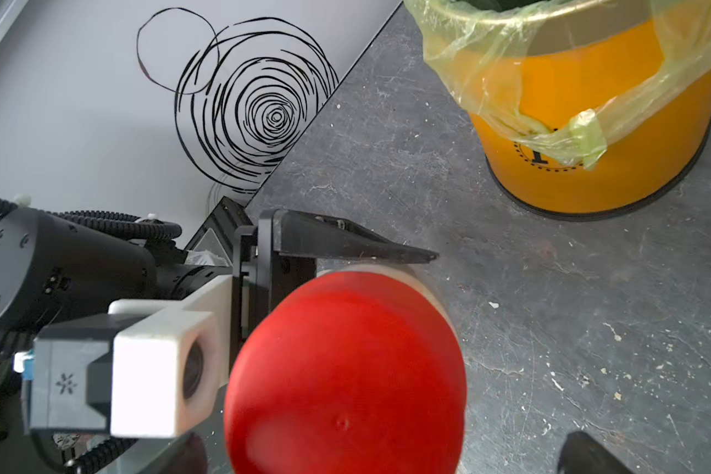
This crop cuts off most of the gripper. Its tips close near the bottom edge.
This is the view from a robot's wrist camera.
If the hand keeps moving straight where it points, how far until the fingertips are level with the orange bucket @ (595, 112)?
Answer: 18.8 centimeters
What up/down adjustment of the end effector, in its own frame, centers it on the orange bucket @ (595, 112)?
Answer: 5.0 centimeters up
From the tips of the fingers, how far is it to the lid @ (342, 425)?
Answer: 1.4 centimeters
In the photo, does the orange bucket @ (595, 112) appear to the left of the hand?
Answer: nope
